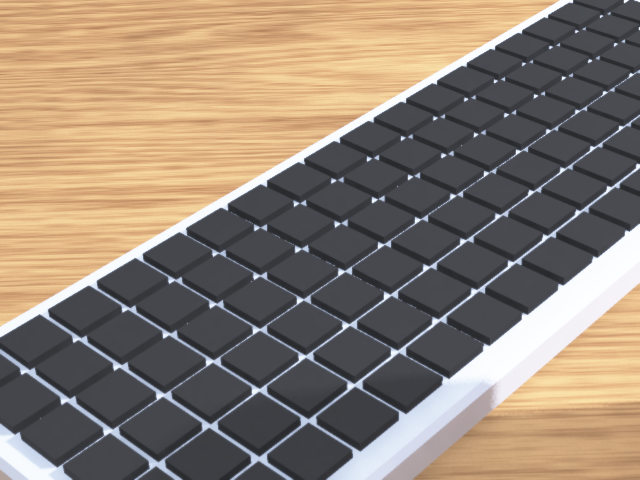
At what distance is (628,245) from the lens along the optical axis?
407mm

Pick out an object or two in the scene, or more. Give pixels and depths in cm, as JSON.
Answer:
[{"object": "keyboard", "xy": [354, 281], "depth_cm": 39.2}]

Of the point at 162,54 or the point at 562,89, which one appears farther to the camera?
the point at 162,54

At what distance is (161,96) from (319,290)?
174 millimetres

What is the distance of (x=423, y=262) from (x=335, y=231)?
0.105 ft

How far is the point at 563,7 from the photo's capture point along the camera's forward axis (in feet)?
1.792

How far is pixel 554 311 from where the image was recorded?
0.381 meters

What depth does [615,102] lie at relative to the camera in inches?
18.77

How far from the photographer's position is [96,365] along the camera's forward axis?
36.4cm

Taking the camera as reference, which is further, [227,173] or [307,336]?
[227,173]

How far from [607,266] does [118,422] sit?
0.160 m

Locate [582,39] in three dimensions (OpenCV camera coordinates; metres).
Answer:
(0.108, -0.083, 0.521)

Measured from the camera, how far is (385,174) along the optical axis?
442 millimetres

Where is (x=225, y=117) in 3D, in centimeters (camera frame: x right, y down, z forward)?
(-3.8, -5.0, 51.3)

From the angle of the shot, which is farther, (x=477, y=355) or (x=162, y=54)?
(x=162, y=54)

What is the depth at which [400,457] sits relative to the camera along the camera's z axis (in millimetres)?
335

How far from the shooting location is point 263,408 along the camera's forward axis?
346 mm

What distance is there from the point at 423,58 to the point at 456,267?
17.7 centimetres
